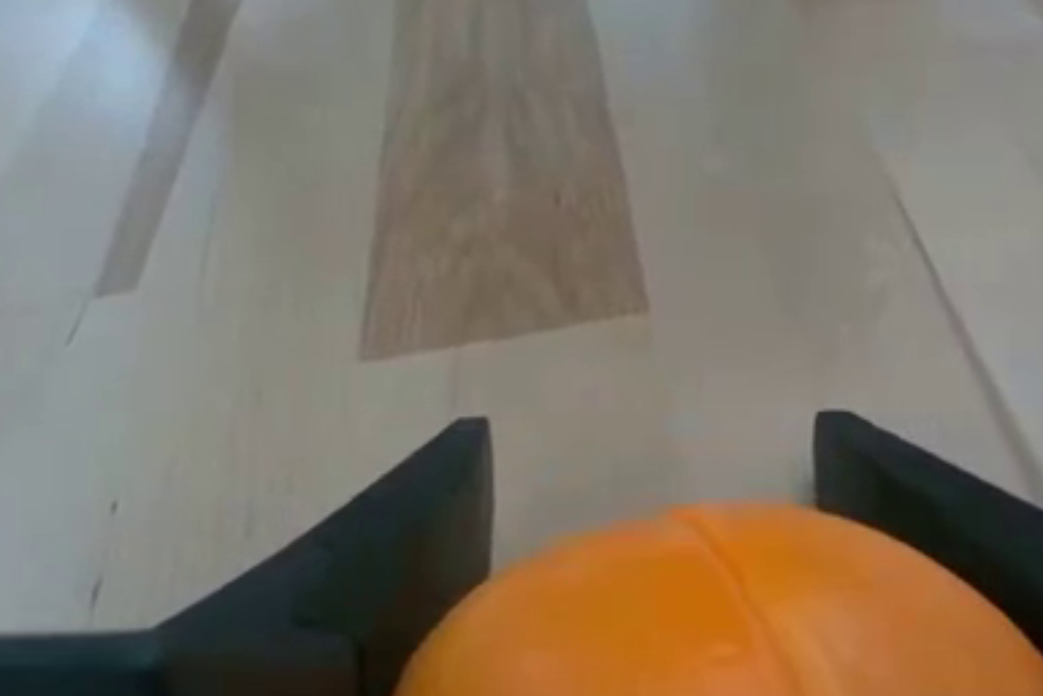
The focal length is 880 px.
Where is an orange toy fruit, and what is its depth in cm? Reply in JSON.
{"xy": [727, 640], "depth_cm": 5.5}
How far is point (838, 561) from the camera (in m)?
0.061
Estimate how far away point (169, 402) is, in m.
0.135
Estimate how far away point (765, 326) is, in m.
0.127
